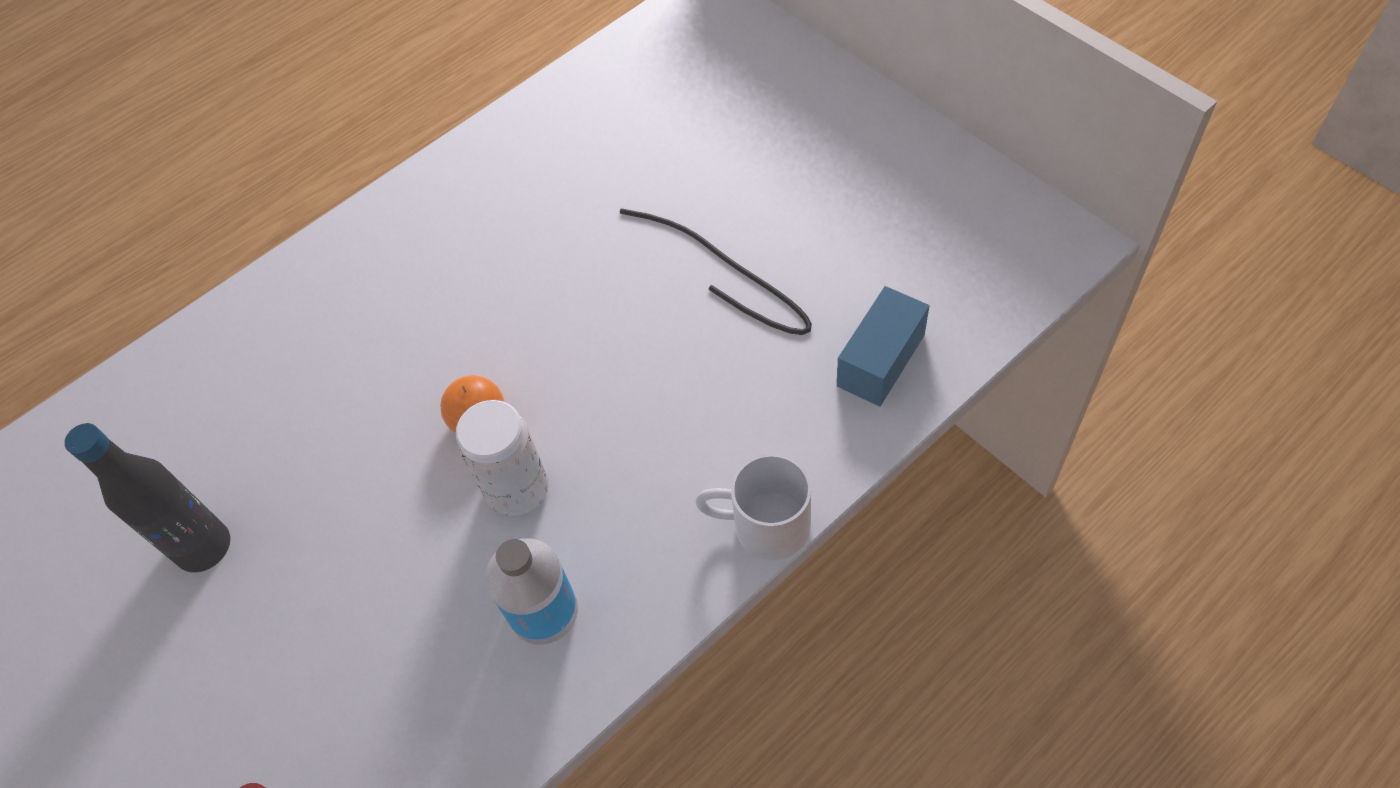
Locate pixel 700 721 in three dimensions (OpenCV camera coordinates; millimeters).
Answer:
(1, 483, 1683)

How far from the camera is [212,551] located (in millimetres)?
1154

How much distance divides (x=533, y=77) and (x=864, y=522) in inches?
33.55

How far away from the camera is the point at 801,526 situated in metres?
1.086

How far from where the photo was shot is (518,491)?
1126 millimetres

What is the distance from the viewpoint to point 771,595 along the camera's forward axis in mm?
1775

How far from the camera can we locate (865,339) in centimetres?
118.4

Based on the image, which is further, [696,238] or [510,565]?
[696,238]

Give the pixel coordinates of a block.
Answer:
(882, 345)

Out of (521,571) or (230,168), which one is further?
(230,168)

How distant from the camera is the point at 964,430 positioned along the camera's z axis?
6.214 ft

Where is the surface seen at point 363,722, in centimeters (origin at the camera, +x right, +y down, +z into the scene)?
(-31.7, 30.9, 107.3)

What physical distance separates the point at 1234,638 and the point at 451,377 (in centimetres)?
120.7

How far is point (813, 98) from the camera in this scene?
1.444 metres

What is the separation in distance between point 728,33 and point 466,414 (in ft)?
2.323

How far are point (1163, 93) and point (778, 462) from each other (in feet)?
1.729

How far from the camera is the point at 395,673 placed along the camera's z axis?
1096 millimetres

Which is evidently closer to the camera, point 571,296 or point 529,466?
point 529,466
